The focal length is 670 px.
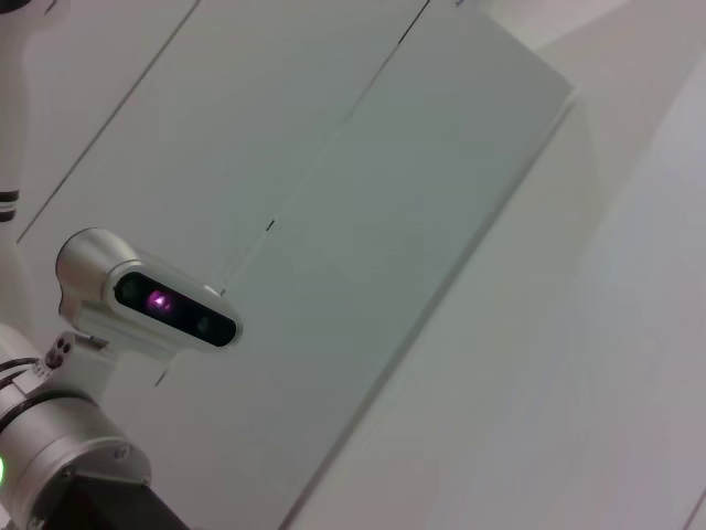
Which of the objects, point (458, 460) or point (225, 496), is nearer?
point (458, 460)

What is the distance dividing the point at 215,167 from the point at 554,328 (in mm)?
582

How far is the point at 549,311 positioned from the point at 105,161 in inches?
27.60

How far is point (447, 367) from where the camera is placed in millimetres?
1005

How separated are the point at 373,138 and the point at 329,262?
8.81 inches

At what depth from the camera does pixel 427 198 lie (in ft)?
3.803

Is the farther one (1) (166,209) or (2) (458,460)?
(1) (166,209)

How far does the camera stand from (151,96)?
105.8cm

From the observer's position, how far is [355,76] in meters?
1.128

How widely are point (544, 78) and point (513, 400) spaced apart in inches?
25.32

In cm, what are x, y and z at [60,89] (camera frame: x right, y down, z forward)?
(-45.8, -27.1, 103.1)

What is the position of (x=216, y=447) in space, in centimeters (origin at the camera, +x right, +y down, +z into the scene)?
(-23.3, 29.4, 109.3)

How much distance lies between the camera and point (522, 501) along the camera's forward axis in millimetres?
717

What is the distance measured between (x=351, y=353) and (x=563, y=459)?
1.614 feet

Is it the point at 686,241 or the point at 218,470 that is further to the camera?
the point at 218,470

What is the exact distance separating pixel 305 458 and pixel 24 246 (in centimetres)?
55.6

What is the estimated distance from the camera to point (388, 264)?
45.14 inches

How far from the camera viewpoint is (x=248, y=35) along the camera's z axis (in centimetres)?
108.8

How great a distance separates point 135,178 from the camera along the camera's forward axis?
41.47 inches

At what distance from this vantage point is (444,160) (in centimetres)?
116.4

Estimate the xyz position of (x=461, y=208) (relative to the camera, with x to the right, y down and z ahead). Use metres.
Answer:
(0.178, -0.104, 1.172)
